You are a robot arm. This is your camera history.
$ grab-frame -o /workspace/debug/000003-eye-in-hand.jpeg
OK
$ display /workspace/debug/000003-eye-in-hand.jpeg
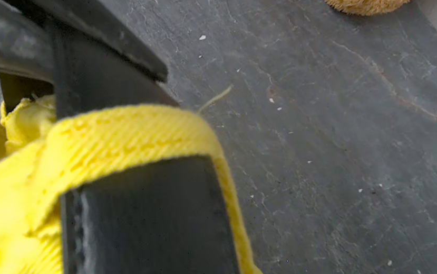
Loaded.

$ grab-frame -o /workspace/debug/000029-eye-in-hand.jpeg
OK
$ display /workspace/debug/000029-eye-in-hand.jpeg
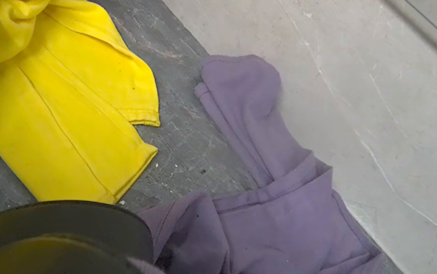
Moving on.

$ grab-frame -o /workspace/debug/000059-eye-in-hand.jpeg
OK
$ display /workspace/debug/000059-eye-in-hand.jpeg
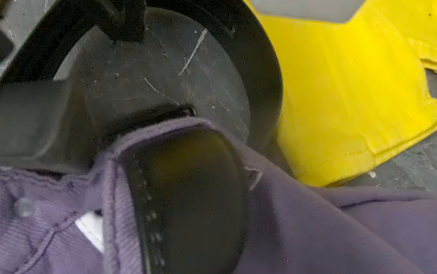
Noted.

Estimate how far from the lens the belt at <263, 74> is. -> About 22.4 cm
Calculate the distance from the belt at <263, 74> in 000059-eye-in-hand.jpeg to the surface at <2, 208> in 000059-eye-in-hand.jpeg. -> About 16.5 cm
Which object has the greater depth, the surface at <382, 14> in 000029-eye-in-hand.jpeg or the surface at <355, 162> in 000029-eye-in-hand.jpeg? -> The surface at <355, 162> in 000029-eye-in-hand.jpeg
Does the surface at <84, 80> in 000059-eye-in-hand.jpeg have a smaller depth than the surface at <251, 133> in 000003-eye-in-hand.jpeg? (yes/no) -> Yes
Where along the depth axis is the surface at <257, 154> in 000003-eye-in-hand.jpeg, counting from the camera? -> About 40.4 cm
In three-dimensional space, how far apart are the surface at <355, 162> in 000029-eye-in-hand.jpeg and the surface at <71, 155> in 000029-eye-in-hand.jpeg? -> About 39.1 cm
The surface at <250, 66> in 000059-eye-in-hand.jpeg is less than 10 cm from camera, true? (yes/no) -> No
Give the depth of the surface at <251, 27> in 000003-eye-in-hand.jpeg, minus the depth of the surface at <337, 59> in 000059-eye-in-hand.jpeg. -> 24.1 cm
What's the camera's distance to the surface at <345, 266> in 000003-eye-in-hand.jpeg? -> About 34.9 cm
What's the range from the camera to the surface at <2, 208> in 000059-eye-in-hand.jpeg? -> About 9.5 cm
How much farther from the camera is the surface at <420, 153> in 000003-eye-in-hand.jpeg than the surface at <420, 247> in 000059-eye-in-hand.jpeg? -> 22.8 cm
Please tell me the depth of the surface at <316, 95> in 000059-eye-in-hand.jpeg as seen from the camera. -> About 25.4 cm
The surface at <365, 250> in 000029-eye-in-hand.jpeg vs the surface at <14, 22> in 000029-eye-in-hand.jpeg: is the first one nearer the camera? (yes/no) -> No
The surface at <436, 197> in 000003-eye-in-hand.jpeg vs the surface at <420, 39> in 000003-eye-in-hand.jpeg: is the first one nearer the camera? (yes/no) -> Yes
